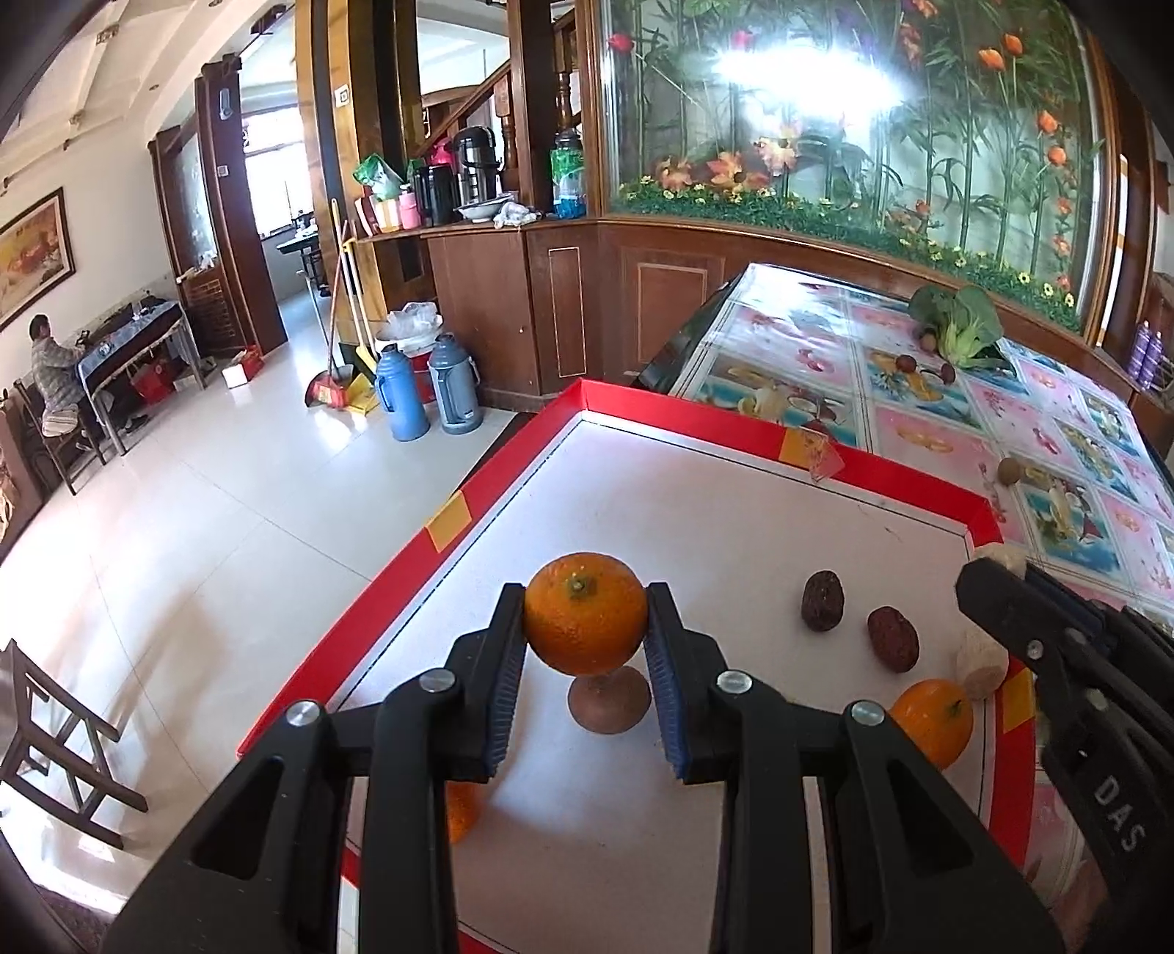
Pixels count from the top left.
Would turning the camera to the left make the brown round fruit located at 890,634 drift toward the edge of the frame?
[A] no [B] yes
B
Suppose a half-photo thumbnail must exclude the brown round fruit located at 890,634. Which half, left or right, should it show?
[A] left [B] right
A
